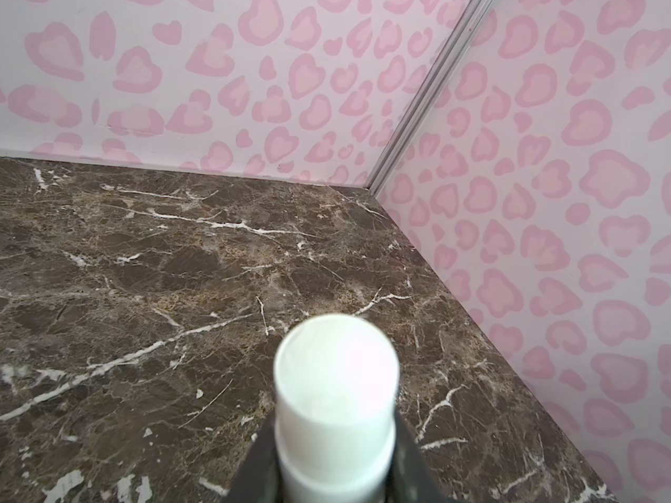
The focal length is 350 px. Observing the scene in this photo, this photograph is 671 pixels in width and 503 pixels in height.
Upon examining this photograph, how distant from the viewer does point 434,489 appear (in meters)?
0.069

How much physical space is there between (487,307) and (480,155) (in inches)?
11.35

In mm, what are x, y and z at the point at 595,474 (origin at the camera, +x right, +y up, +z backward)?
(381, -304, -543)

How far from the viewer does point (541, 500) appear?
461 millimetres

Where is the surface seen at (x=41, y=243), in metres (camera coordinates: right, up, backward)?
(-0.315, 0.009, -0.374)

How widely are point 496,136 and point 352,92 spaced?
0.296 meters

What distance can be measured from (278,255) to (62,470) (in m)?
0.327

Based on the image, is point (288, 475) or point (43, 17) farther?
point (43, 17)

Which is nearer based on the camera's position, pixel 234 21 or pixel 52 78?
pixel 52 78

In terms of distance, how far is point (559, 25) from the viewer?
59.6 centimetres

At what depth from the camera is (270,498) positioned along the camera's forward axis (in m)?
0.073

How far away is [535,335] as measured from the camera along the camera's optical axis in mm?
659

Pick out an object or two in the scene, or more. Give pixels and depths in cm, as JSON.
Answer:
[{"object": "white glue stick", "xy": [335, 387], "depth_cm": 6.3}]

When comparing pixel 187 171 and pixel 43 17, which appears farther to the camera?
pixel 187 171

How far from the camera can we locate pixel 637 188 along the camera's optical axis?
0.540m

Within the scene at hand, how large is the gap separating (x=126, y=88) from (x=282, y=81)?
239 mm

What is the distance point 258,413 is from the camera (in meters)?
0.365

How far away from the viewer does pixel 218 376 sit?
371mm
